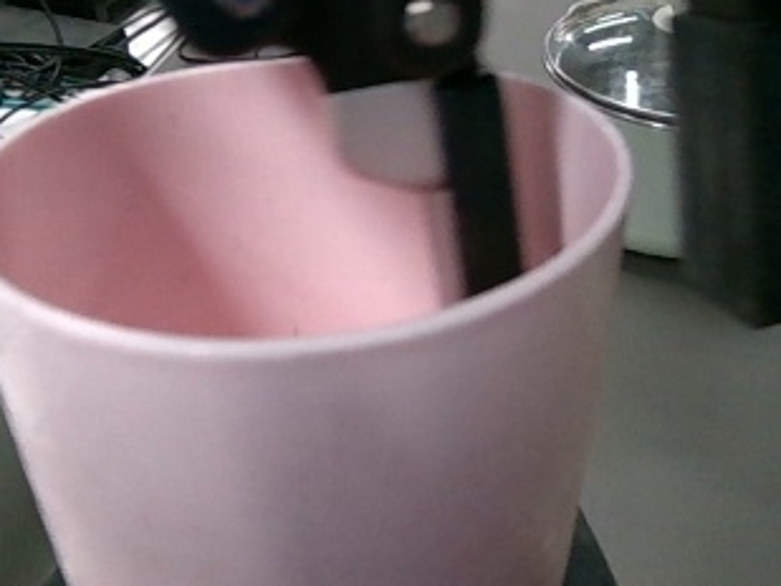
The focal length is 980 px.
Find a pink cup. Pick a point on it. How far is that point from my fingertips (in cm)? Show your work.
Where the fingertips would meet: at (345, 580), depth: about 16.4 cm
Pink cup: at (307, 463), depth: about 7.6 cm
Ahead = object depth - fingertip depth = 7.6 - 16.4 = -8.8 cm
Right of the fingertips: about 0.3 cm
Down from the fingertips: about -4.3 cm
Distance = sqrt(ahead^2 + right^2 + down^2) = sqrt((-8.8)^2 + 0.3^2 + (-4.3)^2) = 9.8 cm
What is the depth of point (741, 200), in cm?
13.7
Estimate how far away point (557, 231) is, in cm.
11.4
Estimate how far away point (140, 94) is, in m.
0.12
